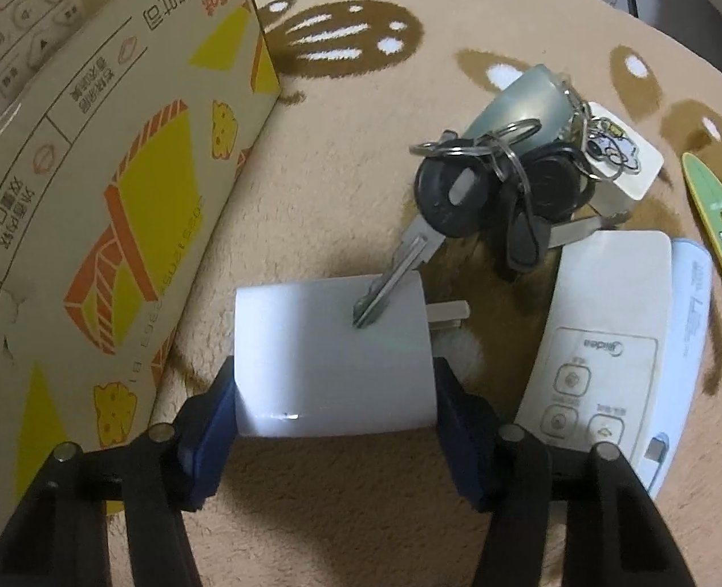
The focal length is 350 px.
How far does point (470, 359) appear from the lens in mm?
121

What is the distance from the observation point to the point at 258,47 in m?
0.144

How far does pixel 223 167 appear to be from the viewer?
144 mm

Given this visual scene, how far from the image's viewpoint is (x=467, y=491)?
7.0 cm

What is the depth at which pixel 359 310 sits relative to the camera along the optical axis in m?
0.104

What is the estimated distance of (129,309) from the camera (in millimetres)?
103

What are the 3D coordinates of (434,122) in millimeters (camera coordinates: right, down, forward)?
(38, -83, 156)

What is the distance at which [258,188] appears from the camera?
0.156 m

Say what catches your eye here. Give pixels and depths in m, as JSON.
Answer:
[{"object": "cardboard box", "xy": [109, 178], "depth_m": 0.083}, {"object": "rug", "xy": [308, 150], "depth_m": 0.159}, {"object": "metal prongs", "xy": [451, 314], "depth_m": 0.116}]

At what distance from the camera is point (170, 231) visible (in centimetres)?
11.9

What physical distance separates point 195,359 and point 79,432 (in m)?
0.058

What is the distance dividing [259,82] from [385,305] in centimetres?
13.8

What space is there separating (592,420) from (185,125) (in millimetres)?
176

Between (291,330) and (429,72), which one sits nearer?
(291,330)

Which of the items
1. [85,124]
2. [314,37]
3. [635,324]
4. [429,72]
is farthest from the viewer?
[314,37]

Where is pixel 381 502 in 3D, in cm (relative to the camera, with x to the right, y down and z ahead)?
(0.8, 7.3, 10.7)

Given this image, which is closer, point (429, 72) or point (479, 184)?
point (479, 184)

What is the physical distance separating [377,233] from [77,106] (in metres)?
0.117
